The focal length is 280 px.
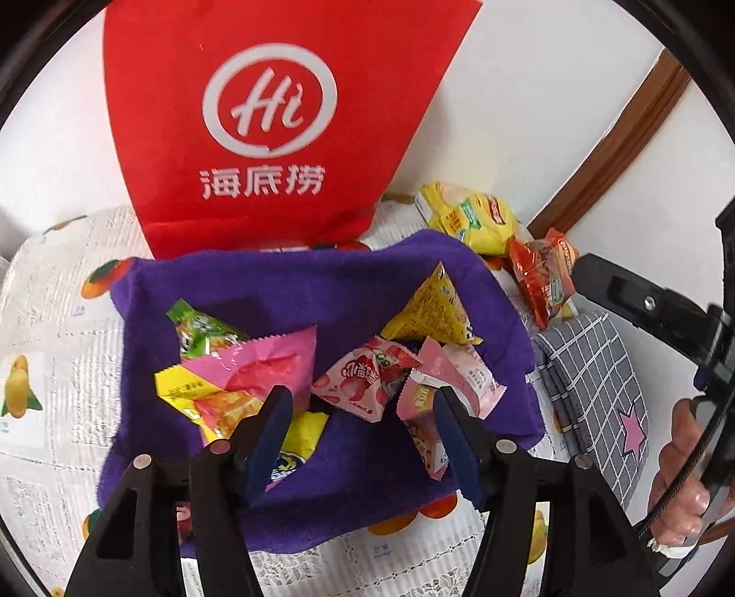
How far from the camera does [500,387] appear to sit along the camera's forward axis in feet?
0.778

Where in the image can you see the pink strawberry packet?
(363, 377)

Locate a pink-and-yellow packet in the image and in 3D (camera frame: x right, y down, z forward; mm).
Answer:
[257, 368], at (-57, 27, 146)

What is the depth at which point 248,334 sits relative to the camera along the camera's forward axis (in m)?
0.209

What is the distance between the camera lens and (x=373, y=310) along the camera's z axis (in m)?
0.255

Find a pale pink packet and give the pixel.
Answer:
[463,368]

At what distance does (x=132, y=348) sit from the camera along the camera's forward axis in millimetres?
149

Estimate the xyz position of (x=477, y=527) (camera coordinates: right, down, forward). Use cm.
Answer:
(10.3, 18.5, 18.4)

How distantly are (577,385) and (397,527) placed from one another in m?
0.260

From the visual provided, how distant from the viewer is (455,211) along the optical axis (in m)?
0.317

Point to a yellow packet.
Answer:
[437, 308]

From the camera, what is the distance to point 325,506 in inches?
6.30

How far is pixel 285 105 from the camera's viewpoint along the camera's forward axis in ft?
0.437

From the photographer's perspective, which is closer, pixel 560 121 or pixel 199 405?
pixel 199 405

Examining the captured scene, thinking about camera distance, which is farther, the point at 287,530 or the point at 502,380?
the point at 502,380

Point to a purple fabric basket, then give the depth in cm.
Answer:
(276,294), 22.6 cm

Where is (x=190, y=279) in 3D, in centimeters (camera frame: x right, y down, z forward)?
(-13.6, -3.1, 19.3)

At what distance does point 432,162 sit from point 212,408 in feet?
1.272

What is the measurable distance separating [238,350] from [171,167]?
0.140 m

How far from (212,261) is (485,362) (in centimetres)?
26.1

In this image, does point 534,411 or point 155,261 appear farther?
point 534,411

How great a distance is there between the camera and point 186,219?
0.192m
